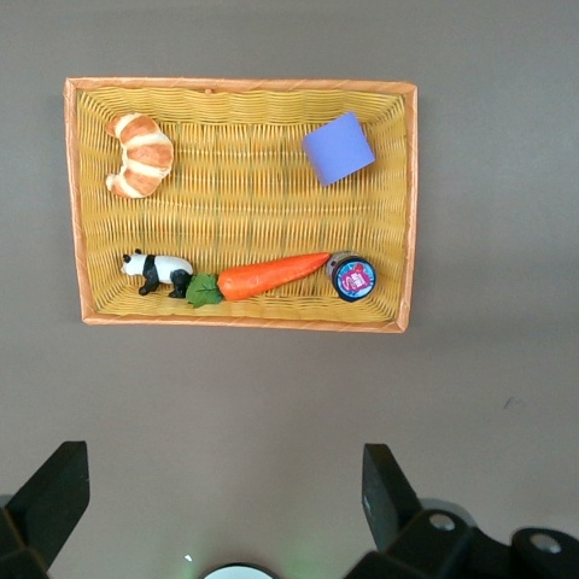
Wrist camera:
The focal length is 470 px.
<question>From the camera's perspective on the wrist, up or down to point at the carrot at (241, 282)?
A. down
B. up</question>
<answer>B</answer>
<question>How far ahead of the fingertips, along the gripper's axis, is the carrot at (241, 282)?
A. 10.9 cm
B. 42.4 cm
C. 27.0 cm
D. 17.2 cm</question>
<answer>B</answer>
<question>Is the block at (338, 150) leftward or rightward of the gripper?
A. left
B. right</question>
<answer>B</answer>
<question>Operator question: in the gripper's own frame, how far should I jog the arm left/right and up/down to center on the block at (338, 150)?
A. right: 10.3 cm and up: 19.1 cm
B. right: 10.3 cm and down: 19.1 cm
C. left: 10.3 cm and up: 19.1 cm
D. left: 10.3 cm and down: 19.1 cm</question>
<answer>A</answer>
